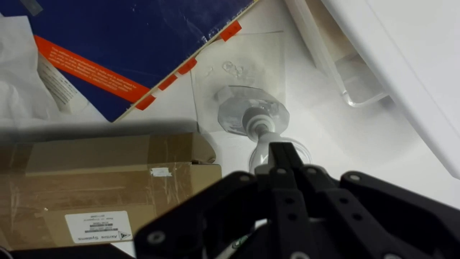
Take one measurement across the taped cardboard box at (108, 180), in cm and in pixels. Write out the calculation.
Real size ≈ 14.3 cm
Edge pixels: (106, 138), (112, 242)
Size in the image = √((112 − 106)² + (242 − 138)²) = 104 px
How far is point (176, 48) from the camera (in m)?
0.30
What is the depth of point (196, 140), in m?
0.34
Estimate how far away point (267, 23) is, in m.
0.34
